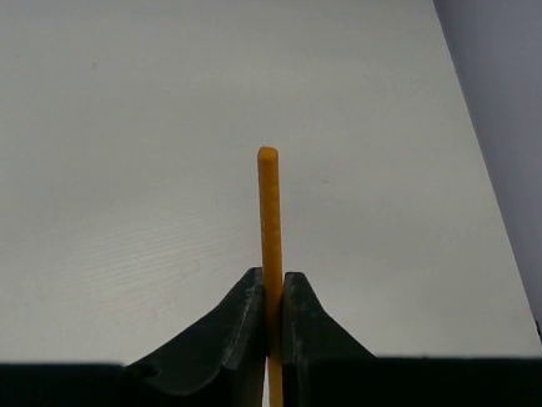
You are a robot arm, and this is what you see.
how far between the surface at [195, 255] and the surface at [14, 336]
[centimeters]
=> That's roughly 14.0 cm.
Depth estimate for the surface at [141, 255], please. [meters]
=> The surface at [141, 255] sits about 0.379 m away.
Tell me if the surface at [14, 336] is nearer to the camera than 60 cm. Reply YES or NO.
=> YES
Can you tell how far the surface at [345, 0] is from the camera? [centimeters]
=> The depth is 57.1 cm.
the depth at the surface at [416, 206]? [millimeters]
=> 558 mm from the camera.
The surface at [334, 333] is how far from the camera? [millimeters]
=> It's 93 mm away.
